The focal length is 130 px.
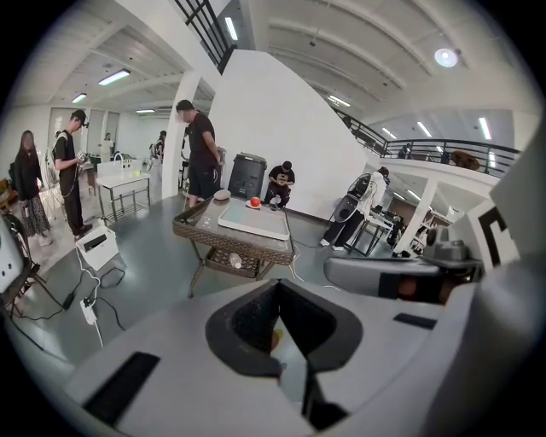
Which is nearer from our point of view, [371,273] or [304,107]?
[371,273]

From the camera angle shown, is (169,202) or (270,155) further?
(270,155)

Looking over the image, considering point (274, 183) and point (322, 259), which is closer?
point (322, 259)

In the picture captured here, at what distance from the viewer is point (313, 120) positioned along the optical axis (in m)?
2.369

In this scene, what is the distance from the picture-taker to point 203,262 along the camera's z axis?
748 mm

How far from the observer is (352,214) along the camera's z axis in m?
1.875

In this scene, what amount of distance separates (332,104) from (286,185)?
4471 mm

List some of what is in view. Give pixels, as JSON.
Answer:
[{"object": "tray", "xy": [254, 224]}]

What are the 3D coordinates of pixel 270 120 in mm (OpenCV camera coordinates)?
(-79, -2053, 2335)

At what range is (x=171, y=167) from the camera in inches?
72.78

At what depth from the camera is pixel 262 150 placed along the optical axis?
8.439 ft

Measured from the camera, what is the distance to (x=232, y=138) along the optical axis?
2427 mm

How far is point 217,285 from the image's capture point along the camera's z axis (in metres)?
1.007

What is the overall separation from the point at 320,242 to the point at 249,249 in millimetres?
1909

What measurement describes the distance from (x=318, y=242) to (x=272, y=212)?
1559 millimetres

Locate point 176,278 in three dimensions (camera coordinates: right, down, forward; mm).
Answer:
(-864, 533, 908)

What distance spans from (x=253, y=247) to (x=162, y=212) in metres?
1.988

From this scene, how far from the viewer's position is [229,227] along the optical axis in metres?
0.622
